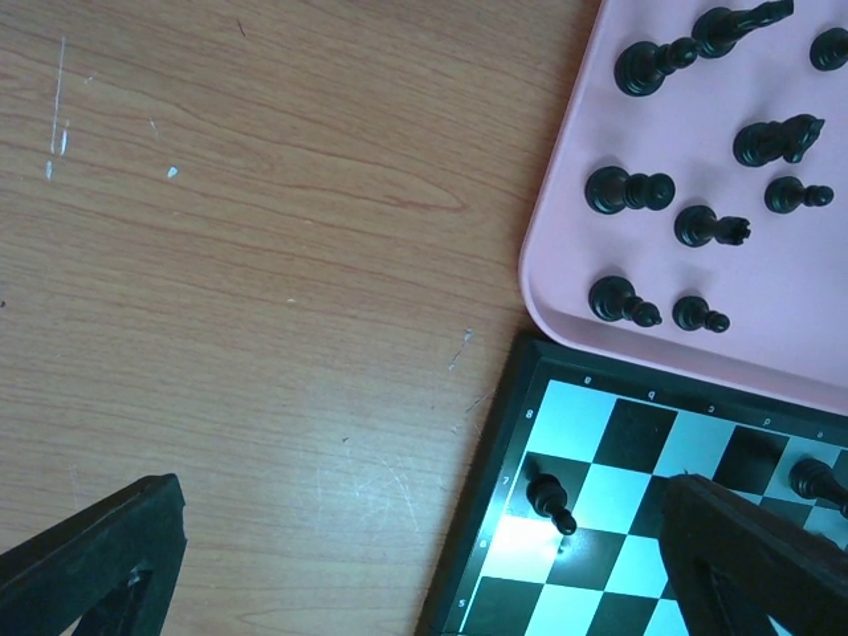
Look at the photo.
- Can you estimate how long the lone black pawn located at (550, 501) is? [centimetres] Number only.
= 2.5
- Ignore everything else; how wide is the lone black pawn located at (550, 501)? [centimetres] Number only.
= 1.4
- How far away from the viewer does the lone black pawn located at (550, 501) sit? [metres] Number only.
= 0.218
